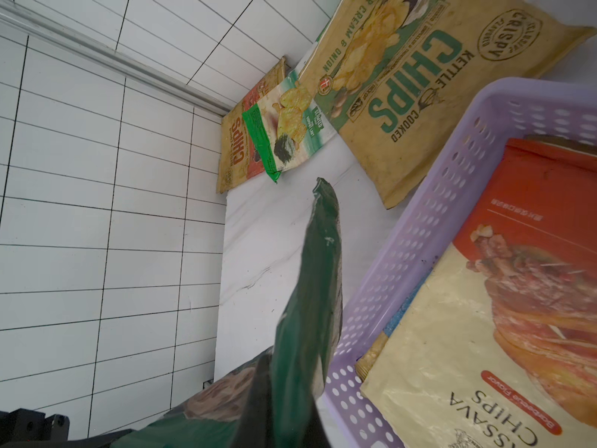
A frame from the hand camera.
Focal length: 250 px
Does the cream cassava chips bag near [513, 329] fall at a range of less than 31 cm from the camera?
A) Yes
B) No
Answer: A
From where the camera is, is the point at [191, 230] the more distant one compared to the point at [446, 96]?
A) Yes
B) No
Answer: A
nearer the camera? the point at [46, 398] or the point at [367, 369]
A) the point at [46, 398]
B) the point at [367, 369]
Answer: B
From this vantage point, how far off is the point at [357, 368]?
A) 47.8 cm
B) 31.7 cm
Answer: B
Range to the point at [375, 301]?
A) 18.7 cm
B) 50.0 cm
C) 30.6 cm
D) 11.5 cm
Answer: C
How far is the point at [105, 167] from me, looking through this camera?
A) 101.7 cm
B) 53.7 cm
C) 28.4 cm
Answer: B
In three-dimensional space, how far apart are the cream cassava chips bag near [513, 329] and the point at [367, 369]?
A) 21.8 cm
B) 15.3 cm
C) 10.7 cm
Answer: B
